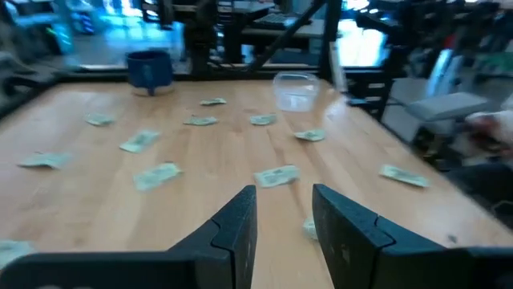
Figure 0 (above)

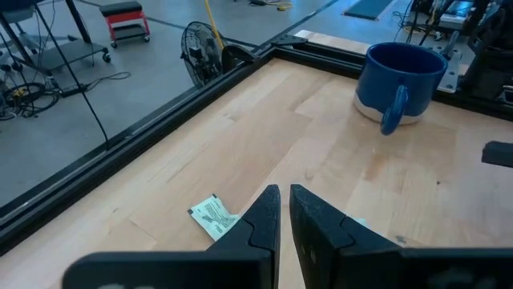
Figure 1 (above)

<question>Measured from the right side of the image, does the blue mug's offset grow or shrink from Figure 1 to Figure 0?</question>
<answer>grow</answer>
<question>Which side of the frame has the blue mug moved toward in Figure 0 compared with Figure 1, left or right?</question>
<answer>left</answer>
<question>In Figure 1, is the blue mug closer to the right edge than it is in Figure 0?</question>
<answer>yes</answer>
